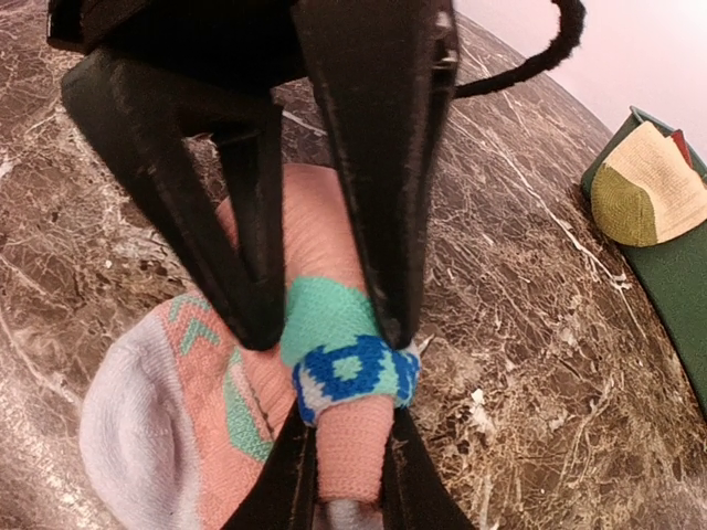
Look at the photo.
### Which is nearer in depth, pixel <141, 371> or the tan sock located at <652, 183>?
Pixel <141, 371>.

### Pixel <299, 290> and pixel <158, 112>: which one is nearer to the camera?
Pixel <158, 112>.

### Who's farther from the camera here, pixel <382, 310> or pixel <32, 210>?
Pixel <32, 210>.

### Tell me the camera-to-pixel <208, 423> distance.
92 mm.

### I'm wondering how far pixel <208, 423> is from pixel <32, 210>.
114 mm.

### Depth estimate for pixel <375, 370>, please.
68 mm.

